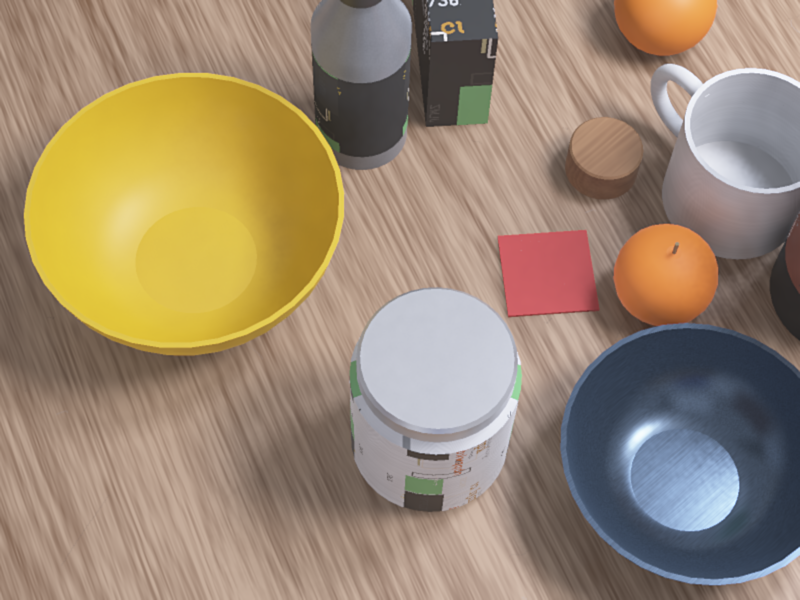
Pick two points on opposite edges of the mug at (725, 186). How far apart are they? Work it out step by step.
Physical span ≈ 11.0 cm
Edges: (725, 73), (725, 257)
Span in the image = 257 - 73 = 184 px
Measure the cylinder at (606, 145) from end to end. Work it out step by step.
Physical span ≈ 5.0 cm
Edges: (594, 197), (613, 118)
Span in the image = sqrt((613 - 594)^2 + (197 - 118)^2) = 81 px
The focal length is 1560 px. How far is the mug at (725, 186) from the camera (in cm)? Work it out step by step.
Depth = focal length * physical span / span in the image = 1560 * 11.0 / 184 = 93.3 cm
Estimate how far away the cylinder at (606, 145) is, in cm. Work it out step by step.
Depth = focal length * physical span / span in the image = 1560 * 5.0 / 81 = 96.3 cm
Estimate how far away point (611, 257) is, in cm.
94.3
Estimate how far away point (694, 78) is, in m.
0.921
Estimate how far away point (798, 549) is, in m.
0.809
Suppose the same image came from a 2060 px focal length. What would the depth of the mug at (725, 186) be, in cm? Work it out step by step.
Depth = focal length * physical span / span in the image = 2060 * 11.0 / 184 = 123.2 cm
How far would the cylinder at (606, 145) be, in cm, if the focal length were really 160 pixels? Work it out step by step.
Depth = focal length * physical span / span in the image = 160 * 5.0 / 81 = 9.9 cm
